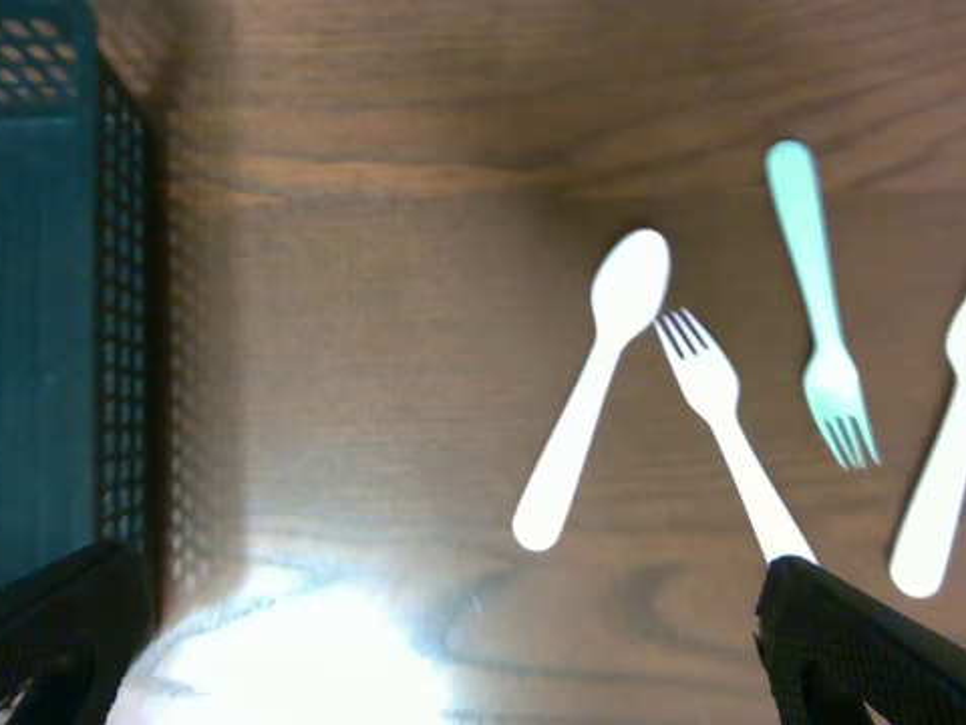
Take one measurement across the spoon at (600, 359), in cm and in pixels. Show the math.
Actual span ≈ 16.5 cm
Endpoints: (525, 548), (652, 230)
Apparent span = √((652 - 525)² + (548 - 230)²) = 342 px
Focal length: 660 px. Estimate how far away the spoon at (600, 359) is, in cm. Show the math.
Depth = focal length × actual span / apparent span = 660 × 16.5 / 342 = 31.8 cm
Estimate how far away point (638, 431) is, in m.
0.315
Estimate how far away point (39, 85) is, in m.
0.297
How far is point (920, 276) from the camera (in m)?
0.319
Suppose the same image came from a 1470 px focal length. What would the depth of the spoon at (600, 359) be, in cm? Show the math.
Depth = focal length × actual span / apparent span = 1470 × 16.5 / 342 = 70.9 cm
